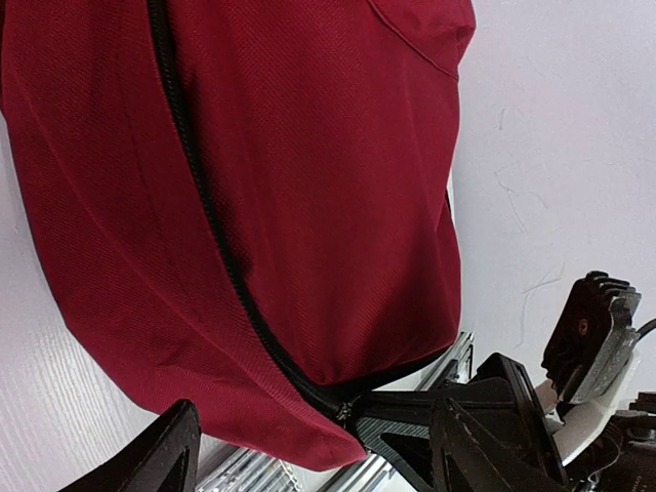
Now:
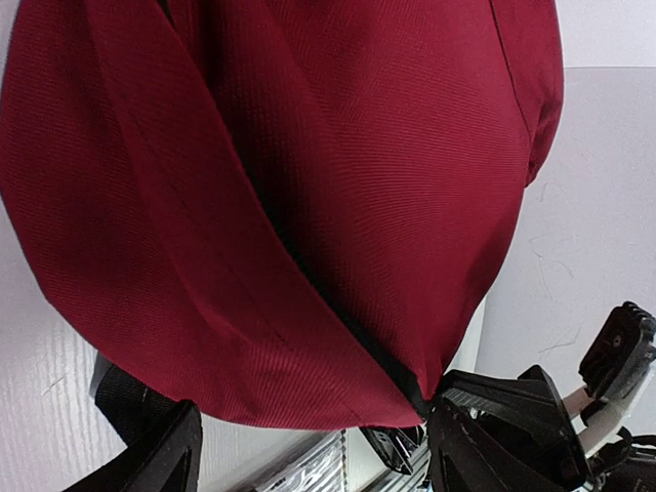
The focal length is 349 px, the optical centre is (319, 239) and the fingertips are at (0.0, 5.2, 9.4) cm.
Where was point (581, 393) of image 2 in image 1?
[550, 387]
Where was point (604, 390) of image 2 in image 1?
[572, 391]
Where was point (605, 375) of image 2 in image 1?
[571, 373]
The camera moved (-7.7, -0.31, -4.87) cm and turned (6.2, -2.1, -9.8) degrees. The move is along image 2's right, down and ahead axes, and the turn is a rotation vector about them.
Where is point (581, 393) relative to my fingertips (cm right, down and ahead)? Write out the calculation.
Same point in image 1: (550, 387)
Lens distortion: too large to triangulate
Estimated depth: about 16.5 cm
Right of the camera: about 16.8 cm
Down from the camera: about 9.8 cm
Offset = (right, down, depth) - fingertips = (16.8, 9.8, 16.5) - (0.0, 5.2, 9.4) = (16.8, 4.6, 7.1) cm
Would the fingertips close on that exact spot? no
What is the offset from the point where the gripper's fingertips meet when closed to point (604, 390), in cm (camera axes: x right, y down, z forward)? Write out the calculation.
Same point in image 1: (572, 391)
Lens distortion: too large to triangulate
Estimated depth: about 13.2 cm
Right of the camera: about 15.3 cm
Down from the camera: about 8.1 cm
Offset = (right, down, depth) - fingertips = (15.3, 8.1, 13.2) - (0.0, 5.2, 9.4) = (15.3, 2.9, 3.8) cm
Would the fingertips close on that exact spot? no
